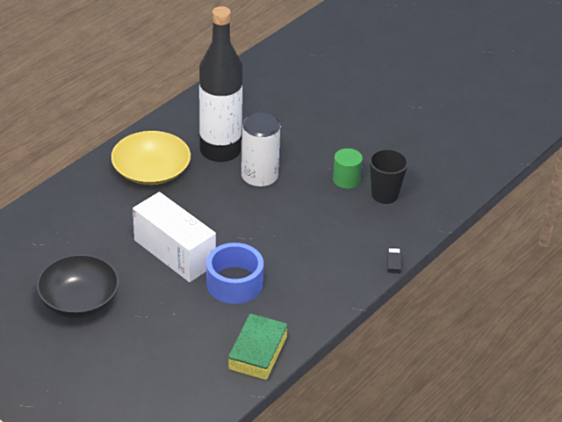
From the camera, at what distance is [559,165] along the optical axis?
3470 mm

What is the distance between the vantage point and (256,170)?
2.399 meters

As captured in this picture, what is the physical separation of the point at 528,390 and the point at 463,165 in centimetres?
98.1

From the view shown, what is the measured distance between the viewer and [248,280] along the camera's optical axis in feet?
7.181

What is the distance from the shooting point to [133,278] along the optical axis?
88.59 inches

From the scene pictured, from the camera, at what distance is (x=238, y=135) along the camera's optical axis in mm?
2459

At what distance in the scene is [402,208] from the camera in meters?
2.400

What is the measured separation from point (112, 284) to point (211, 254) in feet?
0.547

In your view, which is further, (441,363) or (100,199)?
(441,363)

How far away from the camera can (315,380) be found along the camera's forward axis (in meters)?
3.286

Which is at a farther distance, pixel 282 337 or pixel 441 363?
pixel 441 363

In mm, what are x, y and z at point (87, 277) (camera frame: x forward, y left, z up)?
(2235, 318, -109)

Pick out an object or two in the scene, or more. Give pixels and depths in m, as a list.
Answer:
- cylinder [347, 168]: 2.404 m

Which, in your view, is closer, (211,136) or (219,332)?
(219,332)

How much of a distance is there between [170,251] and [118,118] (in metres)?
1.820

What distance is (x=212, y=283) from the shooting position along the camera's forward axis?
2.208m

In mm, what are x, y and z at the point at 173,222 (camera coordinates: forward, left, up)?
(2243, 177, -20)

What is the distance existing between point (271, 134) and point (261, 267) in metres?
0.266
